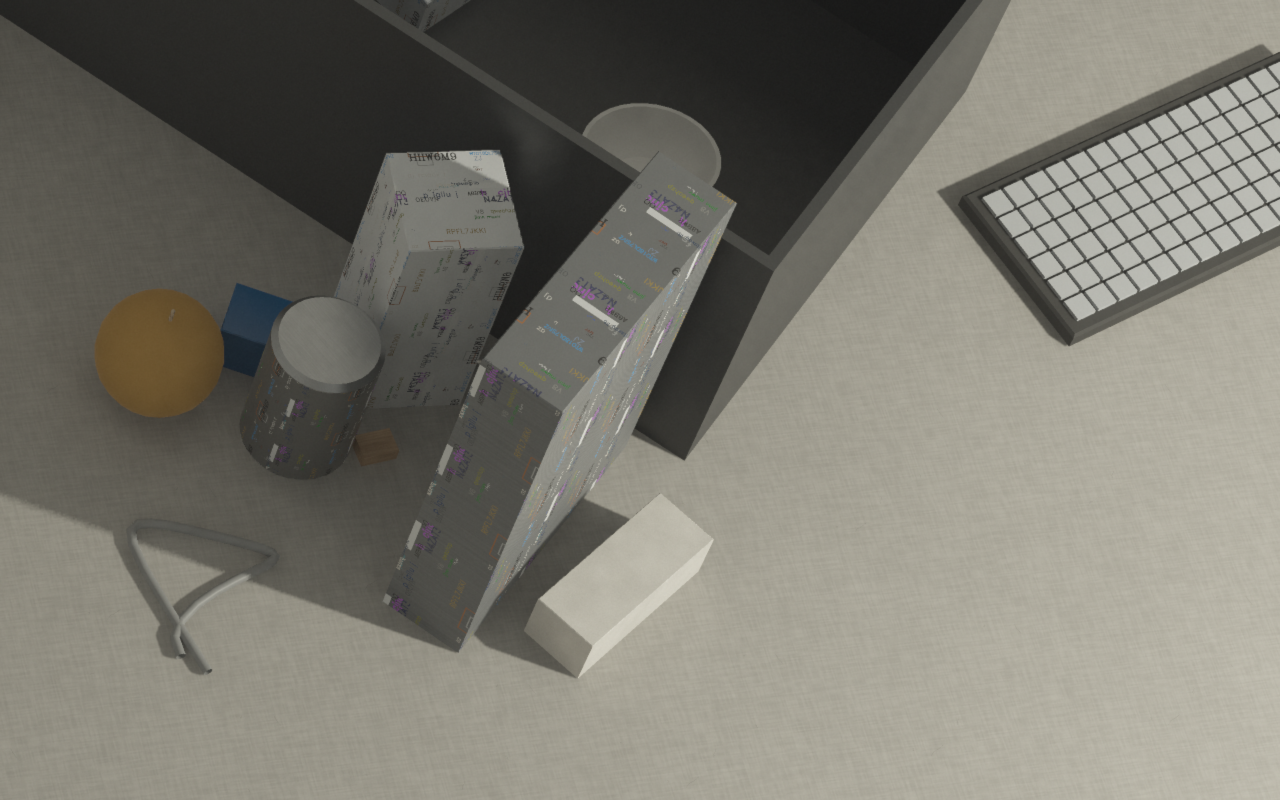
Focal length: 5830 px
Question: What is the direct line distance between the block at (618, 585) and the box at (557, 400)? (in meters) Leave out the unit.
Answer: 0.26

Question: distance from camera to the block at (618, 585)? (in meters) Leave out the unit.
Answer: 3.71

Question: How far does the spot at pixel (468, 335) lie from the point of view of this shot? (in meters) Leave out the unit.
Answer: 3.74

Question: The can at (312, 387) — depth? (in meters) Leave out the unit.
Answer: 3.66

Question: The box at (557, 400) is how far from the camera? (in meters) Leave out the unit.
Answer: 3.48

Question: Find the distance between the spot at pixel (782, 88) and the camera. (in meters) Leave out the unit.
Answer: 4.02

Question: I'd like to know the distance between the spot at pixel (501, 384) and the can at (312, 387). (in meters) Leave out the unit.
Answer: 0.20

